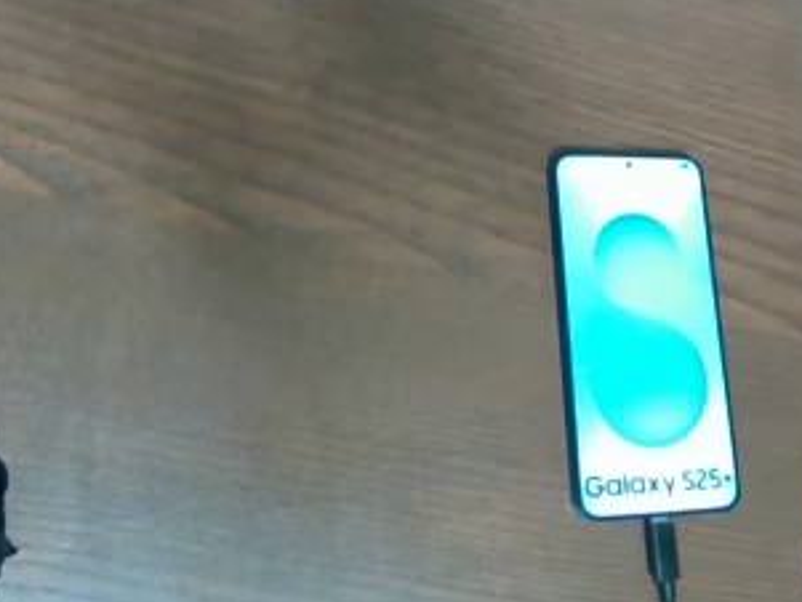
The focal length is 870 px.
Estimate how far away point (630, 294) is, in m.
0.383
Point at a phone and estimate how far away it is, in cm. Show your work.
Location: (651, 427)
Endpoints: (627, 152), (657, 513)
Size in pixels = sqrt((657 - 627)**2 + (513 - 152)**2) = 362 px
True size ~ 15.8 cm
Distance = focal length * true size / size in pixels = 870 * 15.8 / 362 = 38.0 cm
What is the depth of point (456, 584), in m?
0.339
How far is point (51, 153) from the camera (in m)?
0.342
